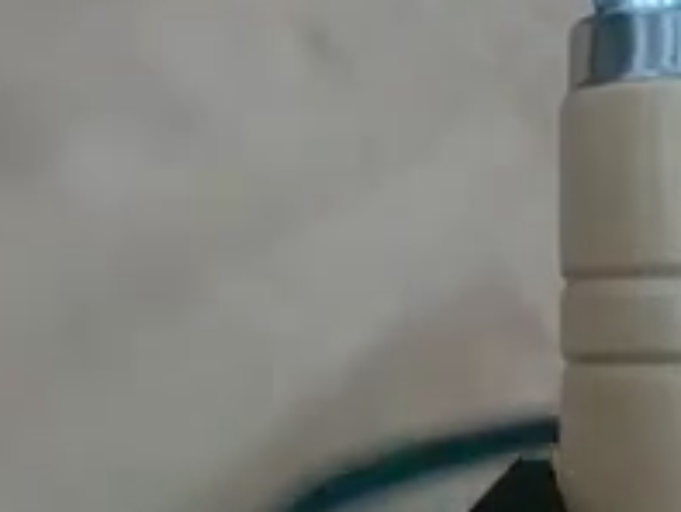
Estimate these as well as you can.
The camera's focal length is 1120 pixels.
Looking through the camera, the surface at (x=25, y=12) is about 35.6 centimeters away.
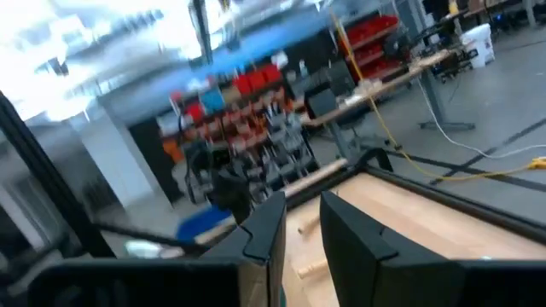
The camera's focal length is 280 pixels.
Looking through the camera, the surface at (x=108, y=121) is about 438.3 centimeters away.
